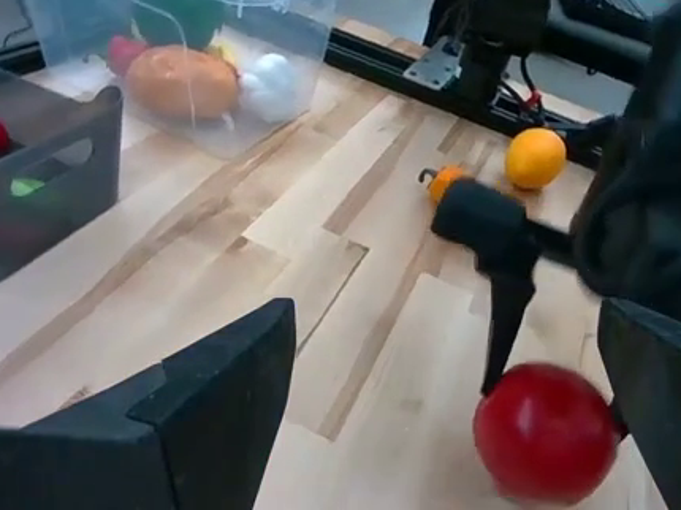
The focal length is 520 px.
Could you tell me whether the yellow-orange round fruit at pixel x=534, y=156 would fit into a gap 14 centimetres wide? Write 1 for yes and 0 for no. Answer: 1
Out of the yellow-orange round fruit at pixel x=534, y=156 and the tomato at pixel x=545, y=430, which is closer in? Answer: the tomato
The tomato at pixel x=545, y=430 and the yellow-orange round fruit at pixel x=534, y=156: distance? Answer: about 31.6 centimetres
